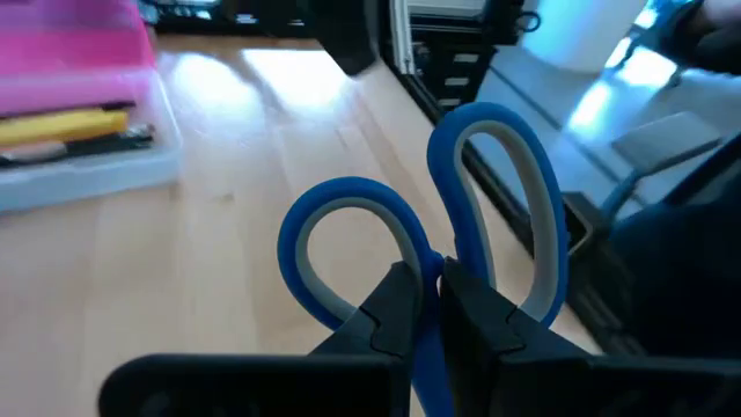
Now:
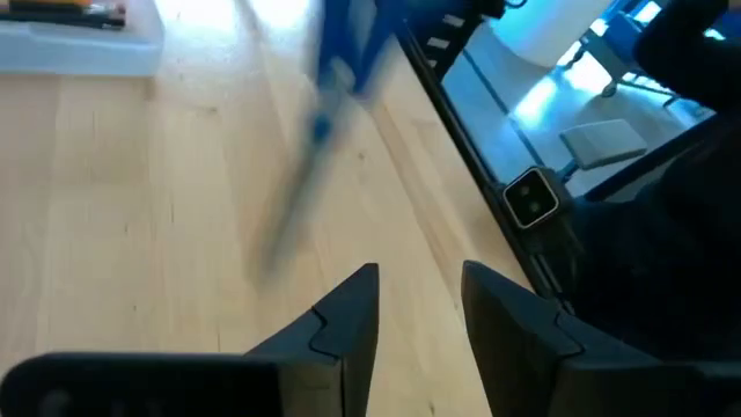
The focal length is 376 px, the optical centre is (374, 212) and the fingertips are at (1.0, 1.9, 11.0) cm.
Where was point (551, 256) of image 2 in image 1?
[600, 287]
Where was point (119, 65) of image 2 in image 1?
[148, 176]
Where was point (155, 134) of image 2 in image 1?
[179, 230]
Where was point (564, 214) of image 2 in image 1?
[601, 241]
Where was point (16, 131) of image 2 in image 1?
[65, 250]
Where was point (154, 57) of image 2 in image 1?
[176, 162]
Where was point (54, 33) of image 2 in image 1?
[94, 162]
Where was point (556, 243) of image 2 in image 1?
[601, 272]
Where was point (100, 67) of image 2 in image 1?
[131, 181]
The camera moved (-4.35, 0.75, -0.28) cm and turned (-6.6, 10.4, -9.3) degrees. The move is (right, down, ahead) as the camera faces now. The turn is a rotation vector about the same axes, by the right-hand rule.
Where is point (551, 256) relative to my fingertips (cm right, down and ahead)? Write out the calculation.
In image 1: (600, 287)
Lens distortion: small
Without the rotation = (600, 287) rotated by (6.6, -10.4, 9.3) degrees = (502, 265)
Shift in x = 502 - 551 = -49 px
Pixels from centre = 502 - 374 = 128 px
Depth = (focal length * move right - pixels from centre * move ahead) / shift = (376 * (-4.35) - 128 * (-0.28)) / (-49) = (-1635.6 - (-35.84)) / (-49) = -1599.76 / (-49) = 32.6 cm
Right of the camera: about 15.6 cm
Down from the camera: about 3.9 cm
From the fingertips = (right, down, depth) - fingertips = (15.6, 3.9, 32.6) - (1.0, 1.9, 11.0) = (14.6, 2.0, 21.6) cm
Is that point where the fingertips would close? no
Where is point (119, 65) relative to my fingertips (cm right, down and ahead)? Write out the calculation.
In image 1: (148, 176)
Lens distortion: small
Without the rotation = (148, 176) rotated by (6.6, -10.4, 9.3) degrees = (50, 74)
Shift in x = 50 - 119 = -69 px
Pixels from centre = 50 - 374 = -324 px
Depth = (focal length * move right - pixels from centre * move ahead) / shift = (376 * (-4.35) - (-324) * (-0.28)) / (-69) = (-1635.6 - 90.72) / (-69) = -1726.32 / (-69) = 25.0 cm
Right of the camera: about -17.1 cm
Down from the camera: about -10.0 cm
From the fingertips = (right, down, depth) - fingertips = (-17.1, -10.0, 25.0) - (1.0, 1.9, 11.0) = (-18.1, -11.9, 14.0) cm
Is that point where the fingertips would close? no
